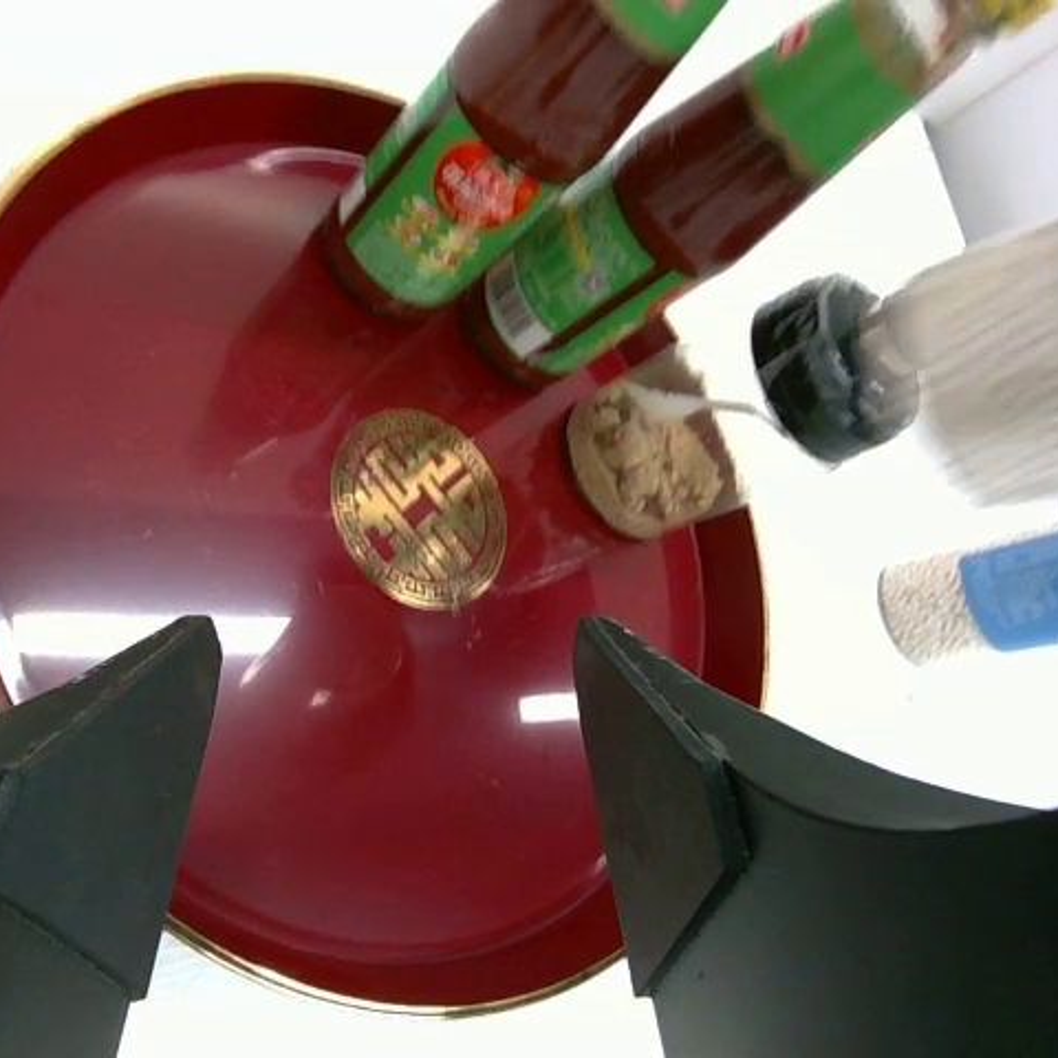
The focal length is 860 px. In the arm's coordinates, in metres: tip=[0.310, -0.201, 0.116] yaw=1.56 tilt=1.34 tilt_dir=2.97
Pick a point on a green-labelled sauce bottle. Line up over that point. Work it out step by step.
Green-labelled sauce bottle: pixel (717, 170)
Going straight down, the gripper lands at: (191, 730)
Gap right in the picture ≈ 0.093 m
Gap up in the picture ≈ 0.147 m
Picture right, in the arm's axes = (cos(yaw), sin(yaw)) = (cos(1.56), sin(1.56)) = (0.011, 1.000)
Picture up, in the arm's axes = (-sin(yaw), cos(yaw)) = (-1.000, 0.011)
Move = gap right · picture right + gap up · picture up = 0.093 · (0.011, 1.000) + 0.147 · (-1.000, 0.011) = (-0.146, 0.095) m
Goal = tip + move = (0.310, -0.201) + (-0.146, 0.095) = (0.164, -0.106) m
Distance to move = √((-0.146)² + 0.095²) = 0.174 m
Already lined up (within 0.02 m)? 0.174 ≥ 0.02, so no
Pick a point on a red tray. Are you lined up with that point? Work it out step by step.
Red tray: pixel (155, 384)
Going straight down, the gripper lands at: (191, 730)
Gap right in the picture ≈ -0.023 m
Gap up in the picture ≈ 0.098 m
Picture right, in the arm's axes = (cos(yaw), sin(yaw)) = (cos(1.56), sin(1.56)) = (0.011, 1.000)
Picture up, in the arm's axes = (-sin(yaw), cos(yaw)) = (-1.000, 0.011)
Move = gap right · picture right + gap up · picture up = -0.023 · (0.011, 1.000) + 0.098 · (-1.000, 0.011) = (-0.098, -0.022) m
Goal = tip + move = (0.310, -0.201) + (-0.098, -0.022) = (0.212, -0.223) m
Distance to move = √((-0.098)² + (-0.022)²) = 0.100 m
Lined up (within 0.02 m)? 0.100 ≥ 0.02, so no
